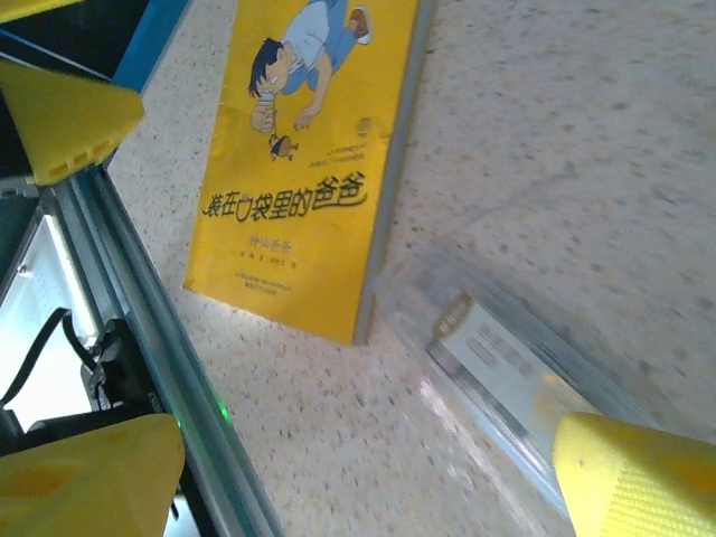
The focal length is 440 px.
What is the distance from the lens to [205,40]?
323 mm

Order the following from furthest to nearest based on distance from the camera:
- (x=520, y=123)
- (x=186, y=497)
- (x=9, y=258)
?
1. (x=9, y=258)
2. (x=186, y=497)
3. (x=520, y=123)

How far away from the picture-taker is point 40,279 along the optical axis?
1.490 feet

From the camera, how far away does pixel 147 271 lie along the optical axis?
341 mm

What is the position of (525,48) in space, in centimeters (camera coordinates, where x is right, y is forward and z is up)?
(7.1, 18.6, 9.6)

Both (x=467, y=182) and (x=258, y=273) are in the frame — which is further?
(x=258, y=273)

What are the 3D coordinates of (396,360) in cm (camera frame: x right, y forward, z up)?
(1.7, 20.7, -4.1)

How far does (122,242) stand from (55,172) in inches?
6.59

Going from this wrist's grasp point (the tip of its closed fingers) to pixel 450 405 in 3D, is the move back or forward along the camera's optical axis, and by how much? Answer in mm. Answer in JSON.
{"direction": "forward", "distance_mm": 97}

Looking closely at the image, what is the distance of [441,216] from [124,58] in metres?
0.39

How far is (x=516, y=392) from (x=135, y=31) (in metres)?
0.46

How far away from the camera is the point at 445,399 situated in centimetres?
19.1

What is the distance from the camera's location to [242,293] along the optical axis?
252 mm

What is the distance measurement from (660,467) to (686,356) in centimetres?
10.1

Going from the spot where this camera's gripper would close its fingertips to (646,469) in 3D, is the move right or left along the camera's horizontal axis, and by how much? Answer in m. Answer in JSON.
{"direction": "right", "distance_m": 0.042}

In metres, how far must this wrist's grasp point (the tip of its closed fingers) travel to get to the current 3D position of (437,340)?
0.11

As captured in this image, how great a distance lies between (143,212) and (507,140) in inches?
11.30

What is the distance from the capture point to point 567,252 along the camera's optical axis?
169mm

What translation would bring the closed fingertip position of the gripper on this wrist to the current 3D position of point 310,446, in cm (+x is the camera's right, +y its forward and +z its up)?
(-2.7, 13.8, -5.8)

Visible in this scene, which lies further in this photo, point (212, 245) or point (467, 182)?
point (212, 245)

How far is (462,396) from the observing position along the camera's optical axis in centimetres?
18.7

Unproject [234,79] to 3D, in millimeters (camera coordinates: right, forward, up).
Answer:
(-81, 281, 125)

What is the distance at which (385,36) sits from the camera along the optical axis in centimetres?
21.1

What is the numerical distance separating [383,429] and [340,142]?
0.14m

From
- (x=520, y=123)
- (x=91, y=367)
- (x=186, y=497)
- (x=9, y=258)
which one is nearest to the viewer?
(x=520, y=123)

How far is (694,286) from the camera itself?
14.6 centimetres

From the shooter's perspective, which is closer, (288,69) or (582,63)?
(582,63)
